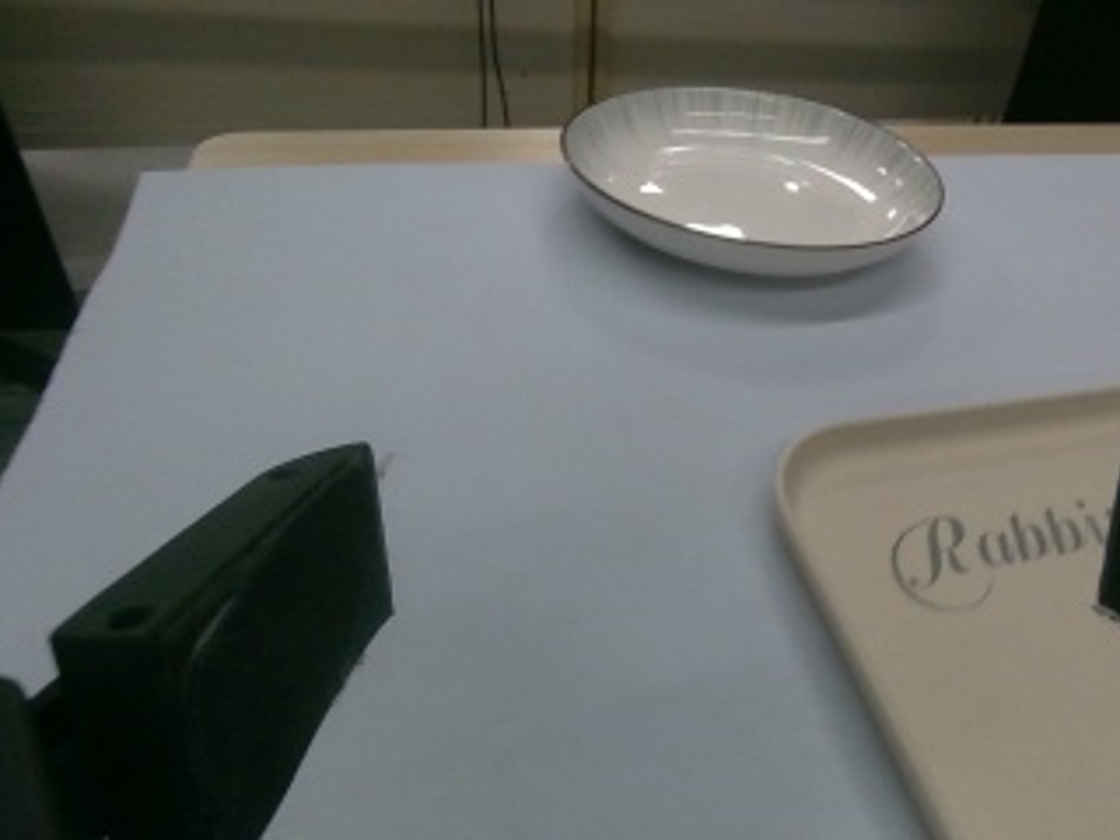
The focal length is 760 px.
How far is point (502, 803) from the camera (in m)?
0.166
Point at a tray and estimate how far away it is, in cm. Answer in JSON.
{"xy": [943, 512], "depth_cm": 24.0}
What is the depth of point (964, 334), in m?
0.326
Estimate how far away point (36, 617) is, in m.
0.188
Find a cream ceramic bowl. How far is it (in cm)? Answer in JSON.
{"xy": [747, 180], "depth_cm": 40.1}
